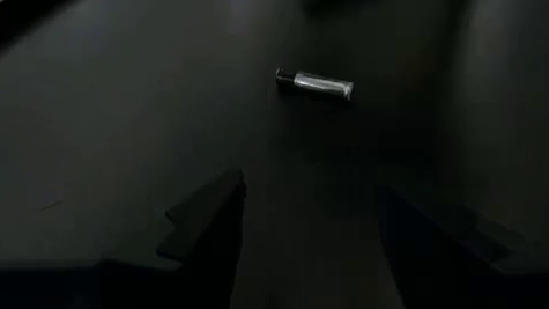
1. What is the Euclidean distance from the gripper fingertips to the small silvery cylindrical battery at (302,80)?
114 millimetres
